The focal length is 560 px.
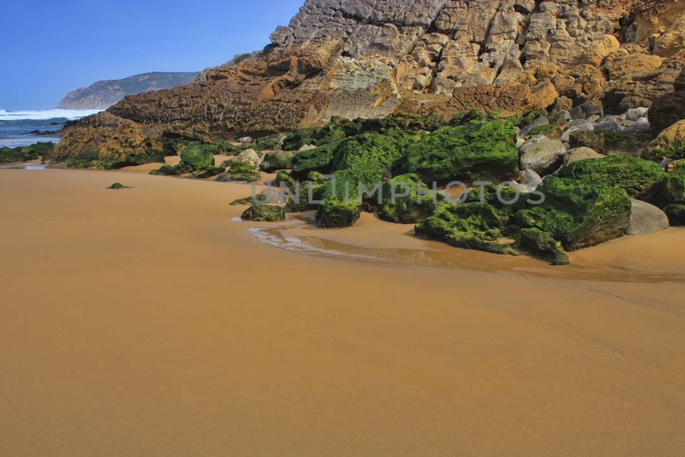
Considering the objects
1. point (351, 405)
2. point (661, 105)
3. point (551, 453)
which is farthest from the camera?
point (661, 105)

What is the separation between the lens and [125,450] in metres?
1.71

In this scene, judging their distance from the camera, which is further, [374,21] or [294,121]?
[374,21]

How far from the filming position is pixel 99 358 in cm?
230

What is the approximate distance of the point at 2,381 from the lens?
2128 millimetres

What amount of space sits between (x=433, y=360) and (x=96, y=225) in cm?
416

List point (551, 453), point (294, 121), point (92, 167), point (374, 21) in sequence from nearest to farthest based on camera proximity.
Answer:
point (551, 453)
point (92, 167)
point (294, 121)
point (374, 21)

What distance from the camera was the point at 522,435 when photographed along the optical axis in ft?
5.70

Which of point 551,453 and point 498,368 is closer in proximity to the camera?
point 551,453

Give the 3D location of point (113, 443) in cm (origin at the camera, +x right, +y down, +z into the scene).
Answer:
(-66, 62, 174)

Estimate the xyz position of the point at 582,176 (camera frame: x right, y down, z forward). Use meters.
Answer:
(2.37, -0.51, 5.31)

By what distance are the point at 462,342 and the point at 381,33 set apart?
24.5 meters

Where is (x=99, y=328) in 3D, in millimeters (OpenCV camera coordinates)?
(-1055, 431, 2609)

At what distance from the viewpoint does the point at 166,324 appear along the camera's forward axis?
2662 millimetres

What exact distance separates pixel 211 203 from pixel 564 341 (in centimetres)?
572

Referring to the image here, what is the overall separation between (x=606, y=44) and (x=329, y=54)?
10893 mm

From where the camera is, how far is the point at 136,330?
2.59 m

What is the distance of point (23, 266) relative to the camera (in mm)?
3755

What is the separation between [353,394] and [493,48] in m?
24.3

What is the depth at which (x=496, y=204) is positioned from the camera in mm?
4976

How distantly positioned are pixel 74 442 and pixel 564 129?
11786 mm

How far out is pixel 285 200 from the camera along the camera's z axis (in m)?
7.50

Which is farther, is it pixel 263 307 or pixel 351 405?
pixel 263 307
